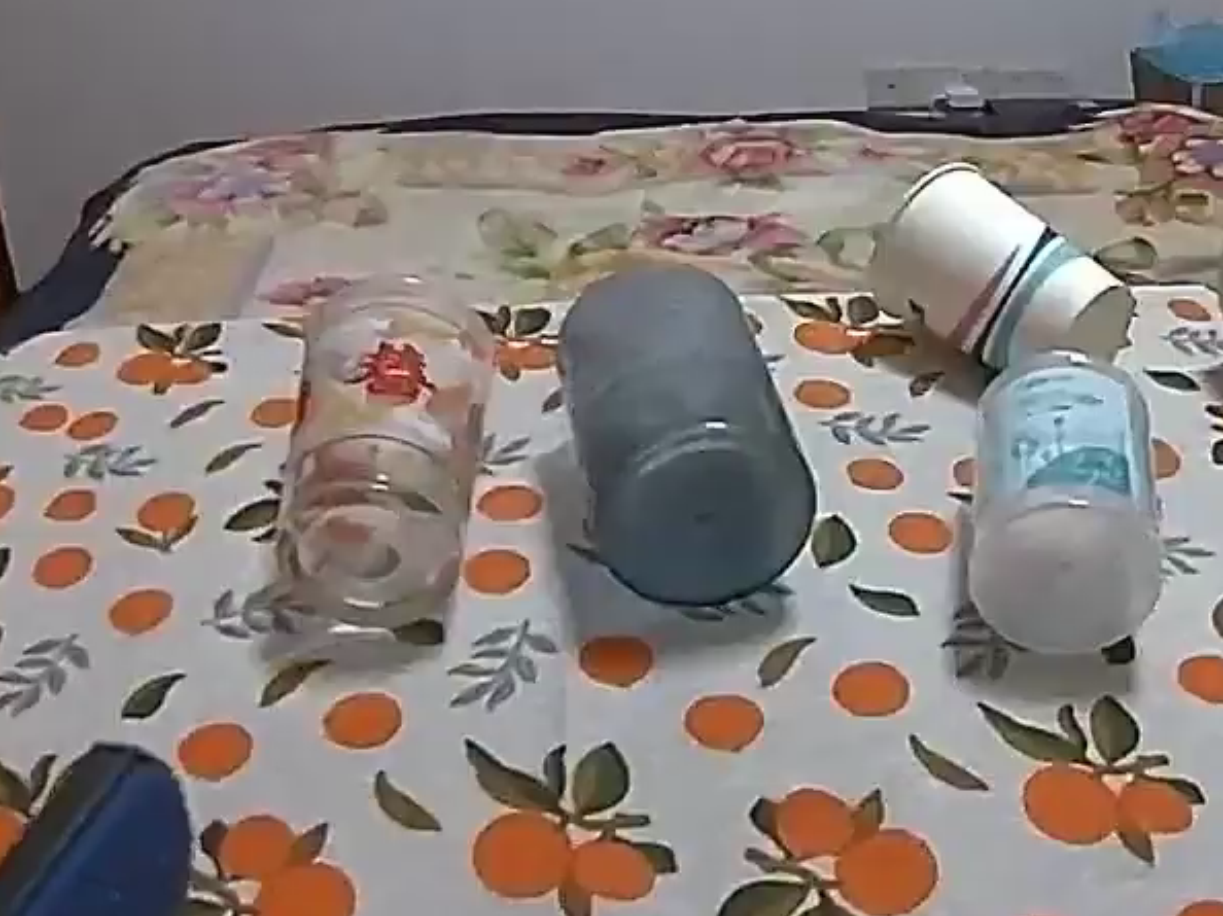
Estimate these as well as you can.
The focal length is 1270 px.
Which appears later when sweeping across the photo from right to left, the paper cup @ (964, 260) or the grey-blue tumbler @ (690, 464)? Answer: the grey-blue tumbler
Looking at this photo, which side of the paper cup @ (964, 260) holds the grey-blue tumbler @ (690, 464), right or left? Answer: left
